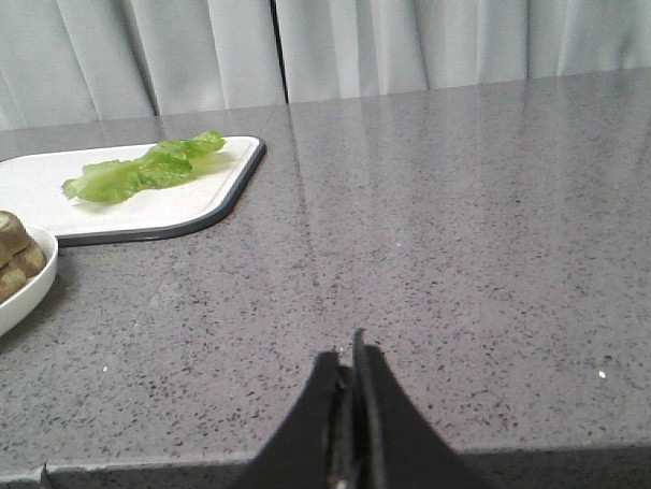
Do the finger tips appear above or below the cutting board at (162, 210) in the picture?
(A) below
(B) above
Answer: A
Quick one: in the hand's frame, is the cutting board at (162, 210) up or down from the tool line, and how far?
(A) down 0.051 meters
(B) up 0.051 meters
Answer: A
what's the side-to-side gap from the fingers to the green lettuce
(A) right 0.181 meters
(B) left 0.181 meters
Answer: B
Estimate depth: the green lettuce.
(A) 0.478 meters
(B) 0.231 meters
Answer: A
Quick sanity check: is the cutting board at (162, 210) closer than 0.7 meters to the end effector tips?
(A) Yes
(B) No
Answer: A
